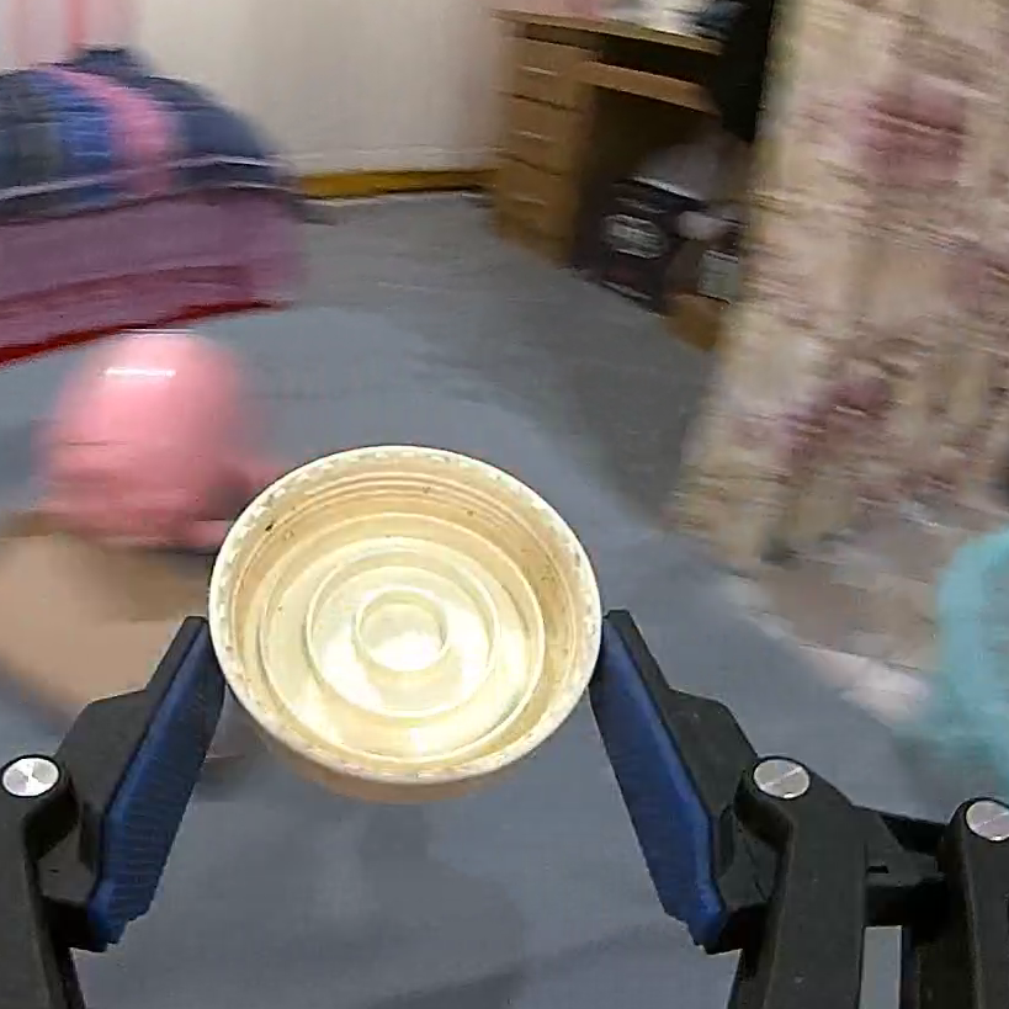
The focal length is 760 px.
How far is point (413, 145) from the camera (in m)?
2.708
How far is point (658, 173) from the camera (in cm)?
198.1
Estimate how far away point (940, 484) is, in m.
1.107
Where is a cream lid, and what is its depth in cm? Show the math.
Position in the image: (403, 631)
Opposite edges: (208, 616), (603, 616)
Size in pixels = 603 − 208 = 395 px
Real size ≈ 5.8 cm
Depth = focal length × real size ÷ size in pixels = 760 × 5.8 ÷ 395 = 11.2 cm
